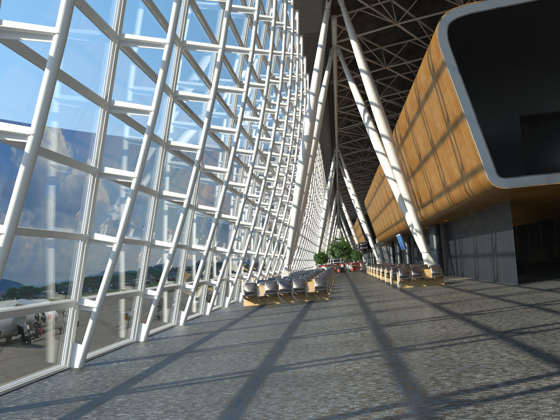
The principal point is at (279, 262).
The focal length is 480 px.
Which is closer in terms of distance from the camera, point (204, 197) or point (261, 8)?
point (204, 197)

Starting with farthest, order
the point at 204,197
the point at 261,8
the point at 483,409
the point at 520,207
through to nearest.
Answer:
the point at 520,207 → the point at 261,8 → the point at 204,197 → the point at 483,409

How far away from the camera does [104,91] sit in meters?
7.99

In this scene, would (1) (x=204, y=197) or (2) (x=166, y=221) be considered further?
(1) (x=204, y=197)

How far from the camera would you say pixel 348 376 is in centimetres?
581

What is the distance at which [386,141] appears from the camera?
2412 cm

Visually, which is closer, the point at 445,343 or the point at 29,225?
the point at 29,225

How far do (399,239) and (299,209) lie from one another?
14.2 metres

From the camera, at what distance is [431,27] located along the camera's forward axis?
34912 mm

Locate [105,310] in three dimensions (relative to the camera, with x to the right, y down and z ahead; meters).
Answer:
(-3.37, 0.92, 9.29)

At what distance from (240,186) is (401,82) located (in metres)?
34.9

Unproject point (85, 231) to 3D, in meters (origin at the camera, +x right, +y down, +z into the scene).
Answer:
(-3.26, -0.51, 8.07)

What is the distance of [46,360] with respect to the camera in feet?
24.9

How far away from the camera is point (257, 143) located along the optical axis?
52.1ft

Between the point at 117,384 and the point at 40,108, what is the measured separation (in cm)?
357

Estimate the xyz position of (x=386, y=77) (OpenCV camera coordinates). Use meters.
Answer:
(9.34, -16.10, 42.10)

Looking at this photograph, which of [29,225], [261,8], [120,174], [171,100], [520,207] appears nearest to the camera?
[29,225]

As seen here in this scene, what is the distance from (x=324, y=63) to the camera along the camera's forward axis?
3073cm

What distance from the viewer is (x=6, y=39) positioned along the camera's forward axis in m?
5.58

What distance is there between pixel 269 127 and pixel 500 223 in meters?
10.4

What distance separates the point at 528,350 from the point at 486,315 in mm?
3853

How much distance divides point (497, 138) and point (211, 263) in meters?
12.6

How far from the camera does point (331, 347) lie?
789cm
